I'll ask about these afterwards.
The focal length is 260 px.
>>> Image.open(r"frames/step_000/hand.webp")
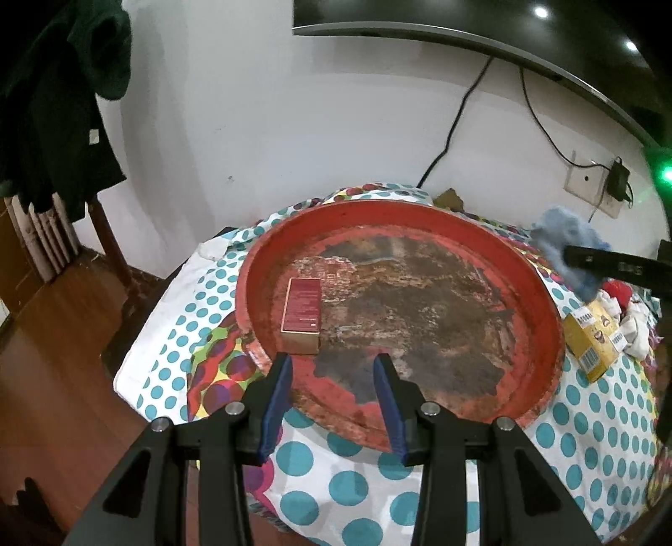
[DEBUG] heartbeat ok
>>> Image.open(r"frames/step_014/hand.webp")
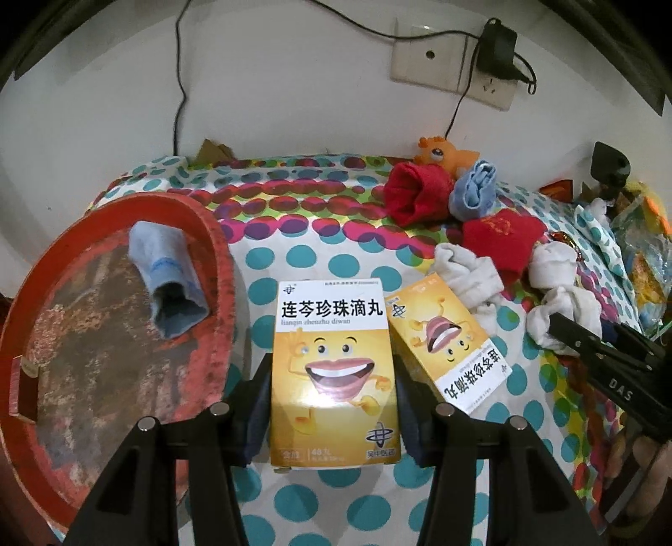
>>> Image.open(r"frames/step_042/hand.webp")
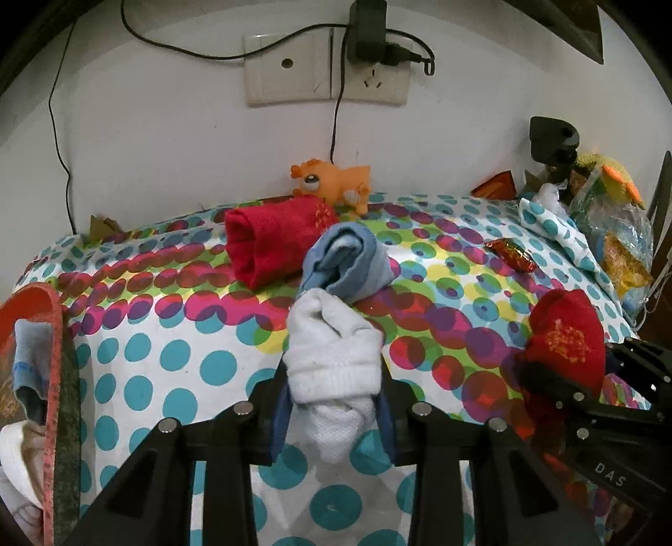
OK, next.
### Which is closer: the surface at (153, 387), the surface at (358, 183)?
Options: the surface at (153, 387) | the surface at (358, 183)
the surface at (153, 387)

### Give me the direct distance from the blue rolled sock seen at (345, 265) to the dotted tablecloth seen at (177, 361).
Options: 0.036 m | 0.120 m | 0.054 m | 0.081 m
0.120 m

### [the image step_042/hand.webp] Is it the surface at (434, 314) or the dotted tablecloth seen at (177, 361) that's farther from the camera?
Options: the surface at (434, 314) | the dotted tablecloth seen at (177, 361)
the surface at (434, 314)

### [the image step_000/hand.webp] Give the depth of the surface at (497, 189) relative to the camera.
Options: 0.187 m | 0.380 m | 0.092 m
0.380 m

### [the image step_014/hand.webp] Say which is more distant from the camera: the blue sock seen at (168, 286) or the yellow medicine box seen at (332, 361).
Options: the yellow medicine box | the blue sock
the blue sock

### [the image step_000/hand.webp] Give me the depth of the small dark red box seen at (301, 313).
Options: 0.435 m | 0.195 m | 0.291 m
0.195 m

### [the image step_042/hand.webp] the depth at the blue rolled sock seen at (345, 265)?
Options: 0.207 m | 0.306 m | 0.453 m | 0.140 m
0.140 m

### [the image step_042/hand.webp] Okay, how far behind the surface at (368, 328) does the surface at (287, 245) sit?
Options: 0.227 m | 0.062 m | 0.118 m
0.062 m

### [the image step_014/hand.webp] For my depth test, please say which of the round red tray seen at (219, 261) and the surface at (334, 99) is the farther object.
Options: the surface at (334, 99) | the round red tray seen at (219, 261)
the surface at (334, 99)

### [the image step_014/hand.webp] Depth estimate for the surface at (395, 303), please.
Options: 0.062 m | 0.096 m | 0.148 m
0.148 m

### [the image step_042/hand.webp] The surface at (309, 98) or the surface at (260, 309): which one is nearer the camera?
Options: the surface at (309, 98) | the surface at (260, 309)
the surface at (260, 309)

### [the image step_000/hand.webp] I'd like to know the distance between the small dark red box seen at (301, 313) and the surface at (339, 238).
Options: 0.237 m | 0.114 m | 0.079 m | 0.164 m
0.164 m

